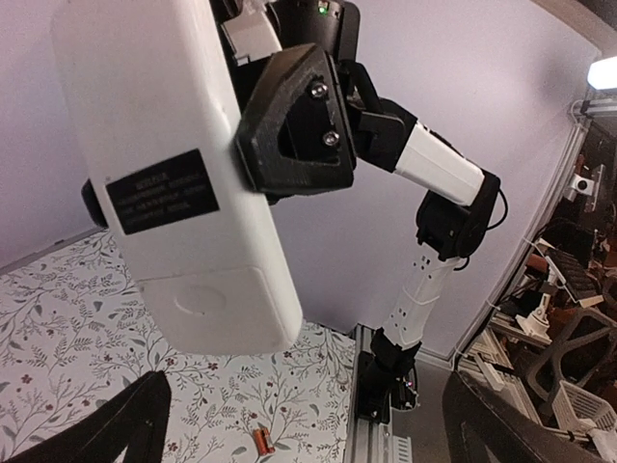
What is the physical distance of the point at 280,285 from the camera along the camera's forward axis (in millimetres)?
99

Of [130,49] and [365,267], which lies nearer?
[130,49]

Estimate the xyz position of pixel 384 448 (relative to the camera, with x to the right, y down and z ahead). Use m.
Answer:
(0.135, 0.380, 0.467)

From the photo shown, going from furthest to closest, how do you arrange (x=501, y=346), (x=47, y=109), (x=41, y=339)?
1. (x=501, y=346)
2. (x=47, y=109)
3. (x=41, y=339)

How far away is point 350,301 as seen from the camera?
0.814 metres

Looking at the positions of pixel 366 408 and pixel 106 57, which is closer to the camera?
pixel 106 57

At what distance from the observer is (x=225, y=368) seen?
0.529 m

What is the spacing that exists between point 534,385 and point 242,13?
204.1 centimetres

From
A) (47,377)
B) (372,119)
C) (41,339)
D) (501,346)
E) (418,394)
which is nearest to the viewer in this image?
(372,119)

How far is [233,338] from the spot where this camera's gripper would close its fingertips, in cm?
3.2

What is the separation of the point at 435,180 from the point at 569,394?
117.4cm

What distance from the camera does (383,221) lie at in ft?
2.443

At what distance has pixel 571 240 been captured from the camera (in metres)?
0.679

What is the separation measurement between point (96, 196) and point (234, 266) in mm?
53

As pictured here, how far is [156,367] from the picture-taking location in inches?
18.36

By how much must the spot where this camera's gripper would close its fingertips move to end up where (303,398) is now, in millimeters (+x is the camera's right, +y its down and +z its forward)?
(-5, 252, 436)

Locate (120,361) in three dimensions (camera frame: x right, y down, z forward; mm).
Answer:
(-297, 217, 443)

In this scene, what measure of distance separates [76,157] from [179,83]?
736 mm

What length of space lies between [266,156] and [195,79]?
0.029 meters

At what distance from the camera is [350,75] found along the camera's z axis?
23.1 cm

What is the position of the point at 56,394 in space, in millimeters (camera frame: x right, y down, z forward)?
(-349, 236, 327)

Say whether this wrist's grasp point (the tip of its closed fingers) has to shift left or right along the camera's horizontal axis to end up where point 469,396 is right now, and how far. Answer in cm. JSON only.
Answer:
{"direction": "right", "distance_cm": 4.7}

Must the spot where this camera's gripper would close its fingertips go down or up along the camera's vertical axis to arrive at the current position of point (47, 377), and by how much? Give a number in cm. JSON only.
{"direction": "down", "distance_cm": 16.7}

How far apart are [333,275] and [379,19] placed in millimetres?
613

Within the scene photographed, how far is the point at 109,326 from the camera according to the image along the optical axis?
49.3 centimetres

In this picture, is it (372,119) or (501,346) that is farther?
(501,346)

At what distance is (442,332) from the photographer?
78.4 cm
